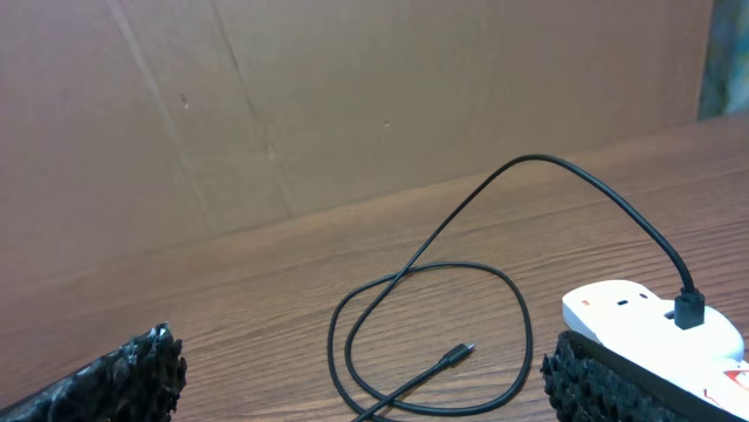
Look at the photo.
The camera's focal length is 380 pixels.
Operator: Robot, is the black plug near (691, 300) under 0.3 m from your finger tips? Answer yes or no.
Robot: Yes
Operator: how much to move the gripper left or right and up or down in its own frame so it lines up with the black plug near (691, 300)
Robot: Right: 0.175 m, then down: 0.060 m
